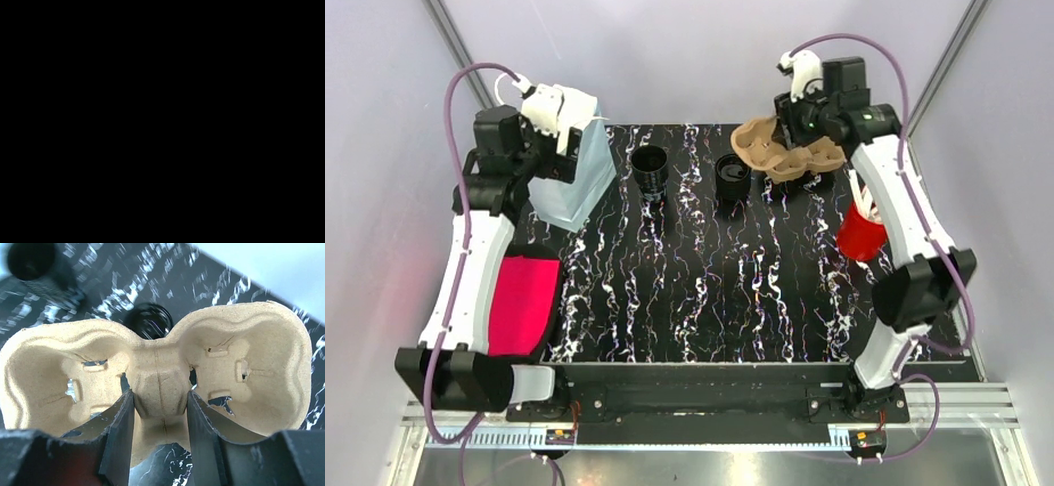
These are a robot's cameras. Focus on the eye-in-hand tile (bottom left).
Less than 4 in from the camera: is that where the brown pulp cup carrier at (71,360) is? No.
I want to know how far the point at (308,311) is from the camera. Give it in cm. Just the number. 46.4
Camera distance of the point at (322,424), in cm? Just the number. 43.8
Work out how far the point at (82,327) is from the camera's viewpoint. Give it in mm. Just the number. 129
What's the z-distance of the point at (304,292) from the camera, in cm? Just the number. 42.7
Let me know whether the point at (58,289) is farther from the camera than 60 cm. No.
